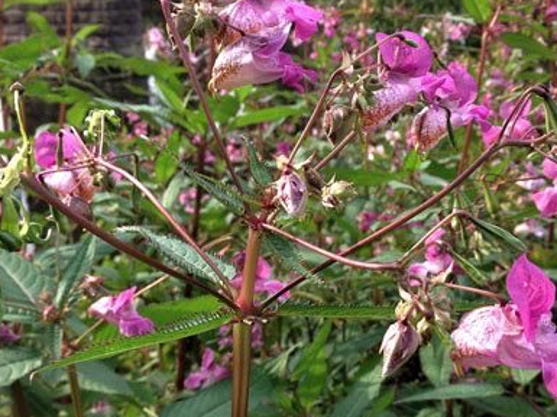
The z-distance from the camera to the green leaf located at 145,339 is 33.5 cm.
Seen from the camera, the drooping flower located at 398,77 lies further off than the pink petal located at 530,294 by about 5.0 cm.
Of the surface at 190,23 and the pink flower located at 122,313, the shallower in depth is the surface at 190,23.
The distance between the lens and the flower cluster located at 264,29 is 38.0 cm.
